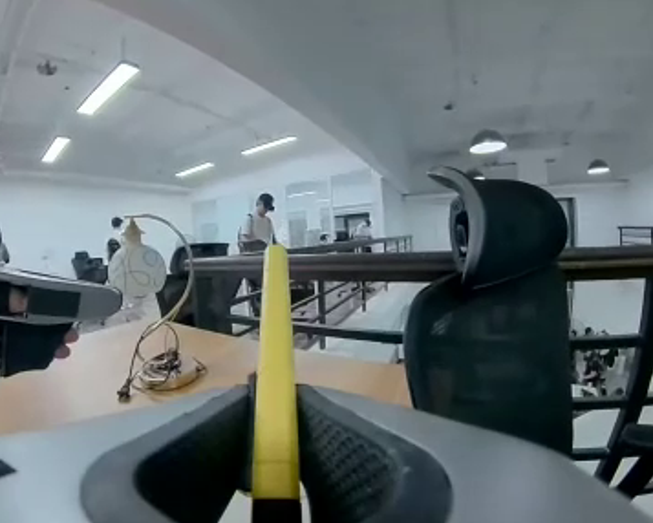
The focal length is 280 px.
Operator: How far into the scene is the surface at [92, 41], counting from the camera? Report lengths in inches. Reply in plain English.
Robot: From the lens, the surface at [92, 41] is about 71.6 inches away.
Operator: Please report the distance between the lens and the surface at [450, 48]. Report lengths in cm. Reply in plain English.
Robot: The estimated depth of the surface at [450, 48] from the camera is 279.6 centimeters.
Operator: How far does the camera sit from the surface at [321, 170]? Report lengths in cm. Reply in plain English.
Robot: The depth of the surface at [321, 170] is 534.5 centimeters.
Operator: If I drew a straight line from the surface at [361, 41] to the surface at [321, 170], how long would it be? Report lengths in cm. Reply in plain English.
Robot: Going straight from the surface at [361, 41] to the surface at [321, 170] covers 283.8 centimeters.
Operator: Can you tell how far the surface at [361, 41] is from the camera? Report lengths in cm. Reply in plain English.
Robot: Measured from the camera, the surface at [361, 41] is 265.0 centimeters away.
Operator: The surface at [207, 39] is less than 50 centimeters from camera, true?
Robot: nope
